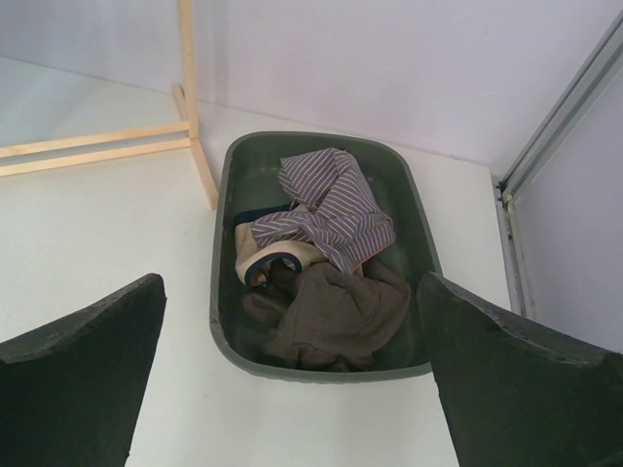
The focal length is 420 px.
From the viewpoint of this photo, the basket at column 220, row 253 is 440 millimeters away.
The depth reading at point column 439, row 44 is 578 millimeters.
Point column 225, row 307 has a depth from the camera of 420 millimeters.
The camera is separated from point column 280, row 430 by 402 millimeters.
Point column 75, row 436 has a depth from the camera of 86 millimeters.
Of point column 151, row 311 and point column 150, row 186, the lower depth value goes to point column 151, row 311.
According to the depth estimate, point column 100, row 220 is 520 millimeters from the camera.
